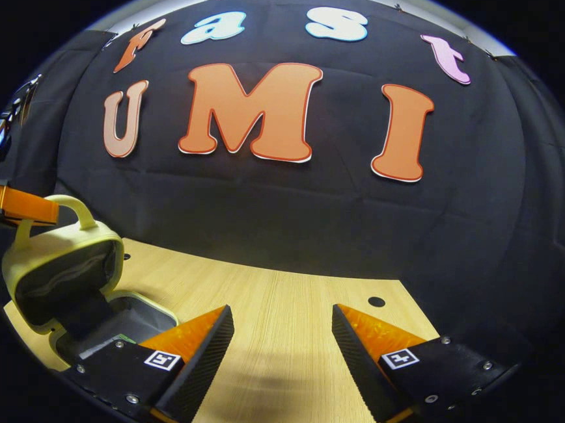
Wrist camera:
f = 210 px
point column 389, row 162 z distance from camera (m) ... 0.488
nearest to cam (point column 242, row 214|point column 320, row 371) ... point column 320, row 371
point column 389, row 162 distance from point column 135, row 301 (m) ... 0.696
